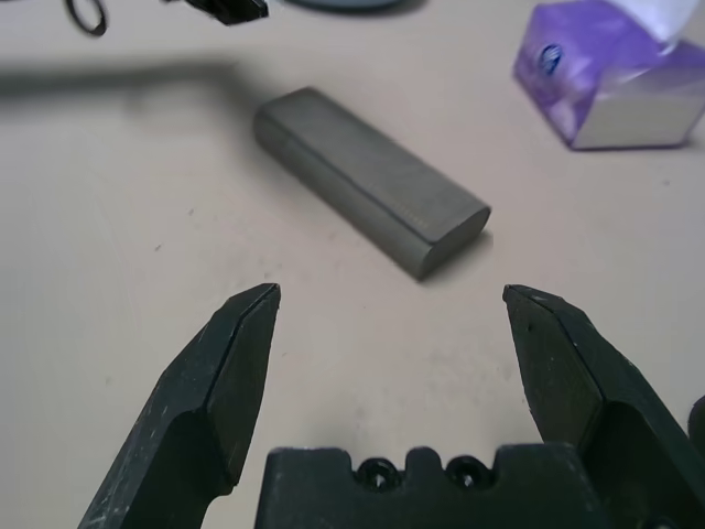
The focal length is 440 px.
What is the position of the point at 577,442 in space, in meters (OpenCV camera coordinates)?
(0.044, 0.036, 0.083)

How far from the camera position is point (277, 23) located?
1.393 feet

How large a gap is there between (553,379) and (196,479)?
76 millimetres

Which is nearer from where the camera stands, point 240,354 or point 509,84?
point 240,354

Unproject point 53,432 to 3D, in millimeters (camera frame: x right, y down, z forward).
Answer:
(-112, 66, 162)

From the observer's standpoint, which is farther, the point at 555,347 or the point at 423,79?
the point at 423,79

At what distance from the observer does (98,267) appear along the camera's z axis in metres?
0.214

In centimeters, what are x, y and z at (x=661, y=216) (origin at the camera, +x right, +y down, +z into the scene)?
(20.7, -2.8, 28.5)

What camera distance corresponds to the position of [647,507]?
68 mm

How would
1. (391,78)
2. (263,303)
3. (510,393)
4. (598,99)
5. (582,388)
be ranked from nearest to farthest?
(582,388) → (263,303) → (510,393) → (598,99) → (391,78)

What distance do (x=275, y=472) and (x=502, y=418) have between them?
0.152 m

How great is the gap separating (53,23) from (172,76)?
140 mm

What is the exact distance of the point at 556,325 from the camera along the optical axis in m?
0.096

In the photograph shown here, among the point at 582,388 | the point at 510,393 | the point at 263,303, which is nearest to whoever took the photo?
the point at 582,388

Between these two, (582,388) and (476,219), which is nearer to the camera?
(582,388)

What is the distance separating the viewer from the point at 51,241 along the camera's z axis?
22.2 cm

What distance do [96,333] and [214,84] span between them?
22.5 cm

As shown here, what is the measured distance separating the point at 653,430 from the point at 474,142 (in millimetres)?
279

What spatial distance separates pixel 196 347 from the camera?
89mm

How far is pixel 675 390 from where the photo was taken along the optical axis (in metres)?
0.201

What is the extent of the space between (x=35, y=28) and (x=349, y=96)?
276 millimetres

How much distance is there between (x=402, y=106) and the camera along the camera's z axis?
0.344 metres

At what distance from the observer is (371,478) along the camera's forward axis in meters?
0.061
